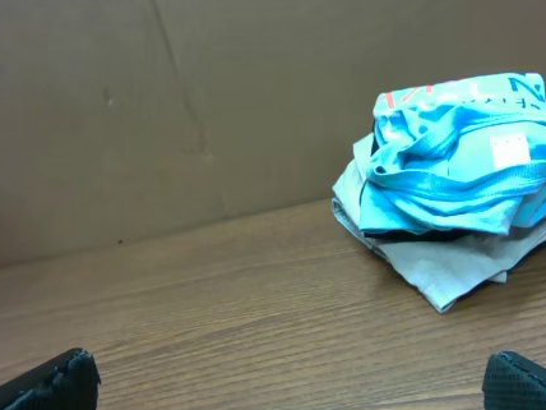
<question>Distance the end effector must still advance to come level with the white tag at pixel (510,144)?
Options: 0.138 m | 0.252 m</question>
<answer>0.252 m</answer>
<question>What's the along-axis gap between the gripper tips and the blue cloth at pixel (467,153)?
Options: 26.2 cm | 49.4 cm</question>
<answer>26.2 cm</answer>
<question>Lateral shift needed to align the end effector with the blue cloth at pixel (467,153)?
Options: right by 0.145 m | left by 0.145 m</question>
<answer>right by 0.145 m</answer>
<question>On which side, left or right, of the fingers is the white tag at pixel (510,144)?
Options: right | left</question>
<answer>right</answer>
